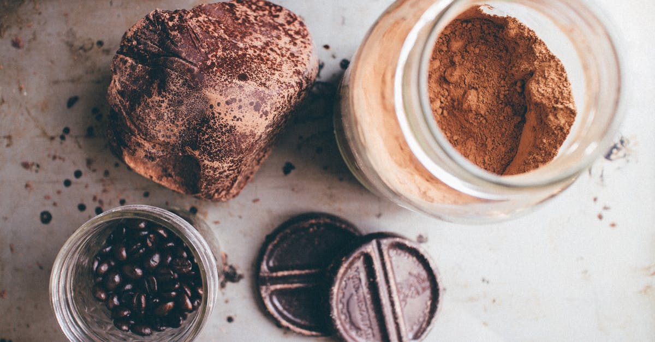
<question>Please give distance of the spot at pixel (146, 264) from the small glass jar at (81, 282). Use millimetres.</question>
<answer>approximately 37 mm</answer>
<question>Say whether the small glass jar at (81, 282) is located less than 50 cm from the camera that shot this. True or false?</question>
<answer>true</answer>
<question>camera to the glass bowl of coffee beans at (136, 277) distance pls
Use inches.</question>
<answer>approximately 8.6 in</answer>
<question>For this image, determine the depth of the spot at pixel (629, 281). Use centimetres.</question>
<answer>approximately 26.5 cm</answer>
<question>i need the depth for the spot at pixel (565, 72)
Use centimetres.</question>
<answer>approximately 18.8 cm</answer>
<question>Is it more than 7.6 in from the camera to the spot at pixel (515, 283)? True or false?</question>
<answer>true</answer>
